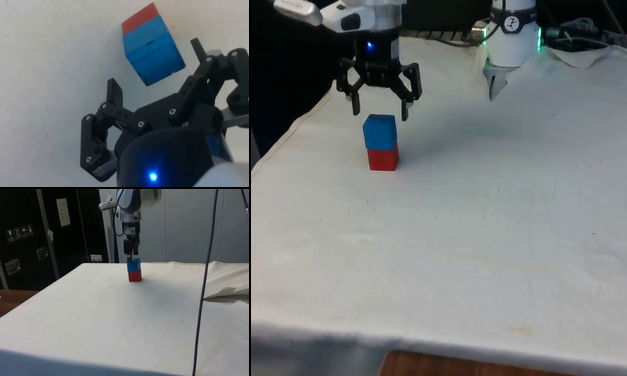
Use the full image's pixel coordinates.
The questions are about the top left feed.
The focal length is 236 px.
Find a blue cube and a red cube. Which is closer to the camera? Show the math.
Blue cube: pixel (152, 54), depth ≈ 24.4 cm
Red cube: pixel (140, 19), depth ≈ 29.2 cm
Depths: 24.4 < 29.2
Closer to the camera: blue cube
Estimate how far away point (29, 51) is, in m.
0.344
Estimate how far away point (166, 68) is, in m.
0.254
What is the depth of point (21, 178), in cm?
52.7
